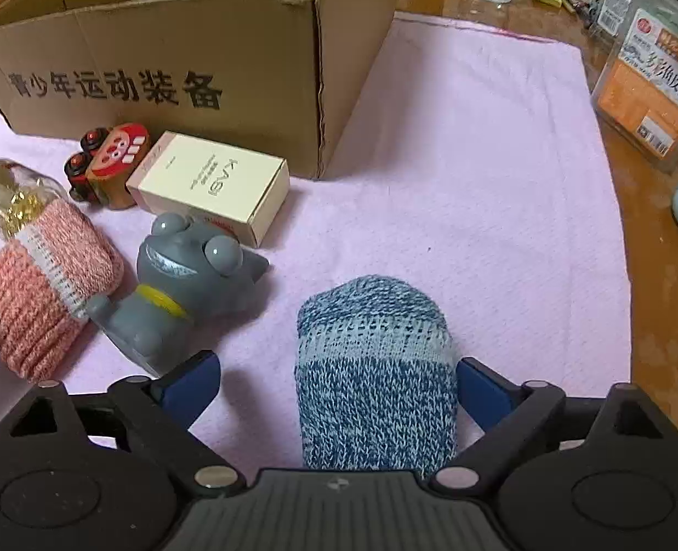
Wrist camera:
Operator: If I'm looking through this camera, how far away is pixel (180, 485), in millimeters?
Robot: 54mm
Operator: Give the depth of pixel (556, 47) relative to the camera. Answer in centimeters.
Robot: 30.5cm
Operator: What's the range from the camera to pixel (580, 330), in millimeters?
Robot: 174mm
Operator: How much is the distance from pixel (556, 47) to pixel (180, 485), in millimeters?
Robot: 423mm
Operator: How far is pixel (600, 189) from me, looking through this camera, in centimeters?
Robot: 22.0cm
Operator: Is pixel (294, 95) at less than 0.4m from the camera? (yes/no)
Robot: yes
